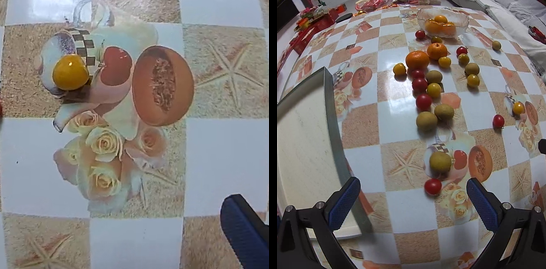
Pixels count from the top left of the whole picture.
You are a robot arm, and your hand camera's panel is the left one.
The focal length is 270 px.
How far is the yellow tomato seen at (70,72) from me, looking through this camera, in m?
0.156 metres
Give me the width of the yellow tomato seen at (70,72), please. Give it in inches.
0.9 inches
